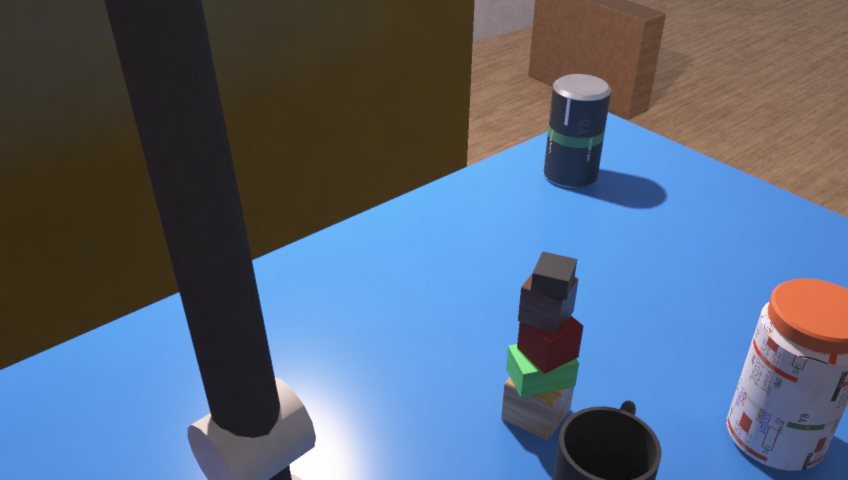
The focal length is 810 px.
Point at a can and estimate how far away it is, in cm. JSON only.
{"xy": [576, 130], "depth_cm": 92.7}
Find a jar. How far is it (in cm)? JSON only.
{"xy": [794, 377], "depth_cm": 57.9}
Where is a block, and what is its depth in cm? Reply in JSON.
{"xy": [553, 275], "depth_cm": 58.5}
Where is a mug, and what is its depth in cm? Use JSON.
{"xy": [607, 446], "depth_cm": 59.1}
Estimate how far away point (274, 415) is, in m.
0.498
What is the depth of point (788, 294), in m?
0.594
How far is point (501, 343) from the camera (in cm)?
75.1
